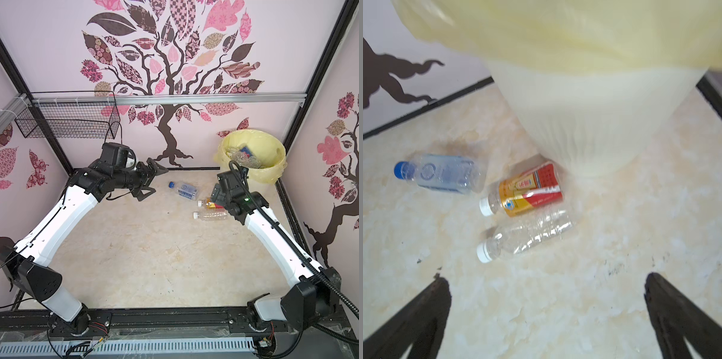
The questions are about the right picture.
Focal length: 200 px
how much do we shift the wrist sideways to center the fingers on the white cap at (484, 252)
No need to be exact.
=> 92 millimeters to the left
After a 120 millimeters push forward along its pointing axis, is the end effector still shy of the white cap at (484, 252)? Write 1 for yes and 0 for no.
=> 1
